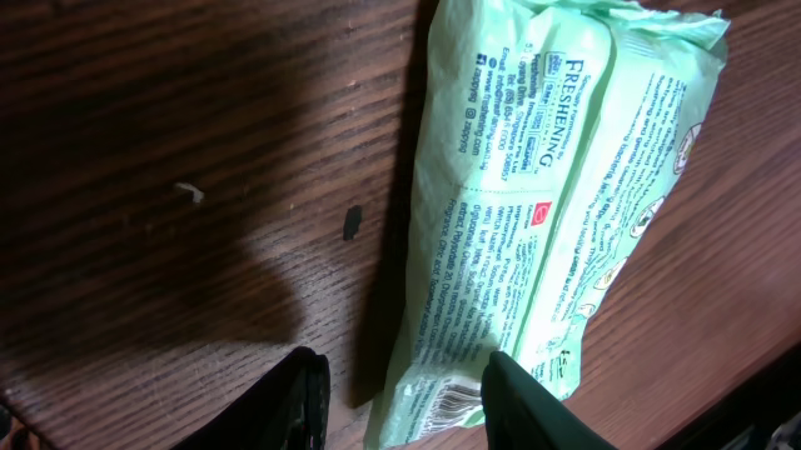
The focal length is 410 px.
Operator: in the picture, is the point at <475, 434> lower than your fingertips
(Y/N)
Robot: Y.
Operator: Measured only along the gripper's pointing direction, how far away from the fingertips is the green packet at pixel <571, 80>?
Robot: 7 mm ahead.
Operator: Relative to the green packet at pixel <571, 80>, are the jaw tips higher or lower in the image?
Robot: In the image, the jaw tips appear lower than the green packet at pixel <571, 80>.
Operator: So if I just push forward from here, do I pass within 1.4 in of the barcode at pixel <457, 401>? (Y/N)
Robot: Y
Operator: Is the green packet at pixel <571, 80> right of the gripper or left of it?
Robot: My answer: right.
